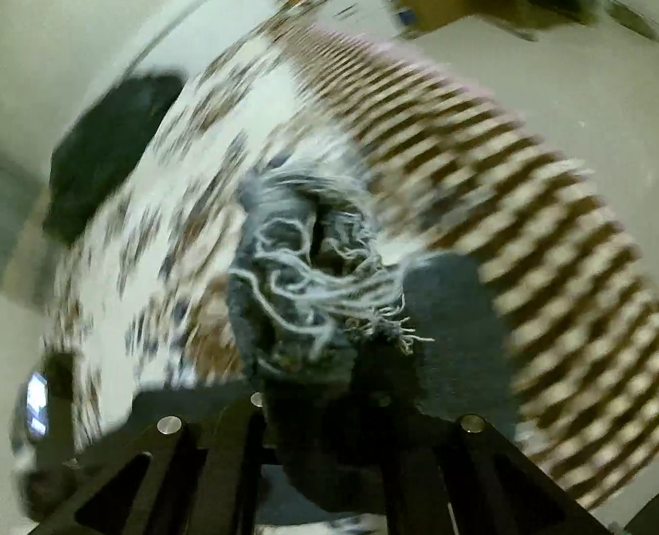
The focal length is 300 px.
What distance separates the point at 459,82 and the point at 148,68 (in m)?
1.66

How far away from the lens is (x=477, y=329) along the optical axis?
0.15 metres

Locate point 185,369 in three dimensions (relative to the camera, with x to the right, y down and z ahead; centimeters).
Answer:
(-14.1, 10.2, 26.1)

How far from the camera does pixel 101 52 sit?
96.1 centimetres

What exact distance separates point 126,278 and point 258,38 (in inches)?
32.06

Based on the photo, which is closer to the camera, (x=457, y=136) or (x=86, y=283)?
(x=457, y=136)

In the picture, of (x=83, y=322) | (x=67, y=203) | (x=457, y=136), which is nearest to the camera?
(x=457, y=136)

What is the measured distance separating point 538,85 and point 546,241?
106.1cm

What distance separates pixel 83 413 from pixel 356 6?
5.580 feet

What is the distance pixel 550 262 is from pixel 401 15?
159.7cm

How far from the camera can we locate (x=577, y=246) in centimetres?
13.7

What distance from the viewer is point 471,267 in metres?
0.17

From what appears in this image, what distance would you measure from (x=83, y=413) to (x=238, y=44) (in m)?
1.16

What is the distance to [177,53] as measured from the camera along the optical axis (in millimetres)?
1125

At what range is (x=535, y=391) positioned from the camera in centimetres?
12.4

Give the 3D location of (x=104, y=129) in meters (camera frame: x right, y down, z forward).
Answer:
(-0.928, -0.564, 0.886)

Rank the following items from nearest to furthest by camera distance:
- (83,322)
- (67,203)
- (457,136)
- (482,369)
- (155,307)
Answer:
(482,369), (457,136), (155,307), (83,322), (67,203)

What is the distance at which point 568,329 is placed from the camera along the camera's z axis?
0.413 feet

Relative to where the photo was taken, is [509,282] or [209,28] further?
[209,28]

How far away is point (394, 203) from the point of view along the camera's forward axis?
8.42 inches

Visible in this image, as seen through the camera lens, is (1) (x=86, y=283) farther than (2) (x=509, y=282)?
Yes

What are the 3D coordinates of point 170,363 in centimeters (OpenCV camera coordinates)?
(-16.7, 10.3, 27.6)

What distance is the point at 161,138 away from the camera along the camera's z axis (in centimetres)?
67.8
